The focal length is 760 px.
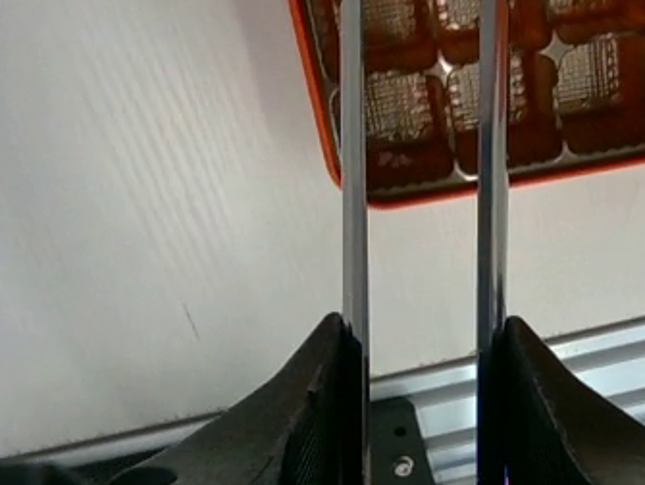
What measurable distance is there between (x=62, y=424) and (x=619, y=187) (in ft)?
0.993

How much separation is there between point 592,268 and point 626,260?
0.018 m

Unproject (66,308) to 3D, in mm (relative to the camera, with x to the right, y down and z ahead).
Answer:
(-120, 32, 381)

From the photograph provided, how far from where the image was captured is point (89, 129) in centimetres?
34.4

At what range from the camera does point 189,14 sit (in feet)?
1.056

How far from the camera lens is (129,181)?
353mm

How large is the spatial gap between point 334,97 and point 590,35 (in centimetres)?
9.9

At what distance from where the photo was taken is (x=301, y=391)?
103 millimetres

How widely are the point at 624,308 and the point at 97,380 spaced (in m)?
0.267

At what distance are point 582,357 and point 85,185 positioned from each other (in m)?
0.254

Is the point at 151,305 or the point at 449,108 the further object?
the point at 151,305

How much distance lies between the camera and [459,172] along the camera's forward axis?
0.289m

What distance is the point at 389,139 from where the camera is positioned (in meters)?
0.302

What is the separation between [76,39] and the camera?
1.079ft

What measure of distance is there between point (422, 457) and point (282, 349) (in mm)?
98

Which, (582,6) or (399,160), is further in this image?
(399,160)

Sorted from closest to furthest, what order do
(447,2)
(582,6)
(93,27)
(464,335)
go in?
(582,6), (447,2), (93,27), (464,335)

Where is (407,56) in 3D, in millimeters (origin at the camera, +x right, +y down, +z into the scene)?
(34, -73, 296)

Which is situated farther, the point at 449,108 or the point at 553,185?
the point at 553,185

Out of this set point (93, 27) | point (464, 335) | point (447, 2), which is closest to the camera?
point (447, 2)

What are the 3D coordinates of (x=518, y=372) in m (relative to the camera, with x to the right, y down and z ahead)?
(0.030, 0.020, 0.111)

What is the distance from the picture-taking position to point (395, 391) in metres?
0.391

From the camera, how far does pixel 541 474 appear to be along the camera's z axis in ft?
0.250
